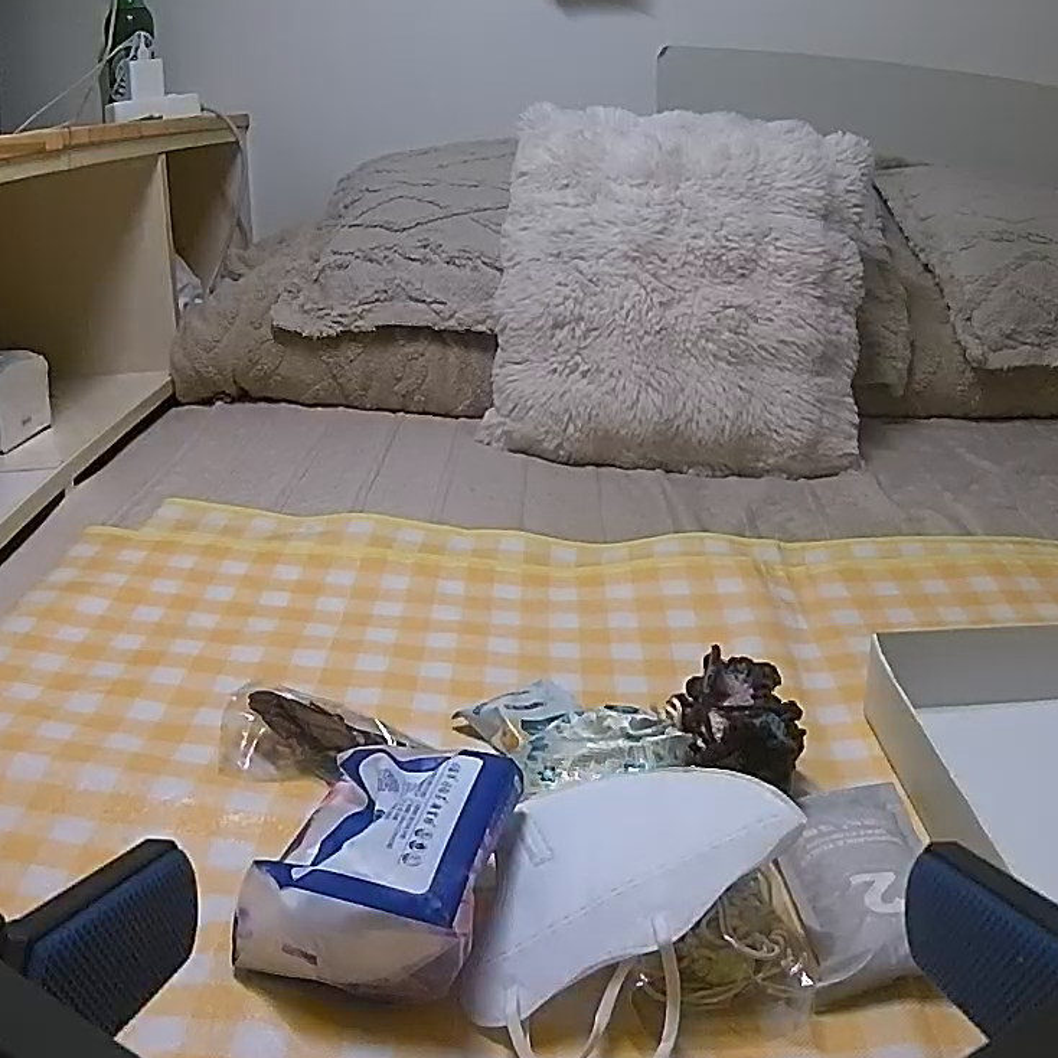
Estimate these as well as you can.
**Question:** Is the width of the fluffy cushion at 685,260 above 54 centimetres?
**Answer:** no

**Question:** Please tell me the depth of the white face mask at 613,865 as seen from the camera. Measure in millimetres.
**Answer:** 413 millimetres or so.

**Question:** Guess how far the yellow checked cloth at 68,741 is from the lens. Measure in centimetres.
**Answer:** Its depth is about 52.0 centimetres.

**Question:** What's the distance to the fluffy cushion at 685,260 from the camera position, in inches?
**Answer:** 38.0 inches, roughly.

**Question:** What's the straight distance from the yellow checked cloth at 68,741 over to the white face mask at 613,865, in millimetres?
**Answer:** My estimate is 297 millimetres.

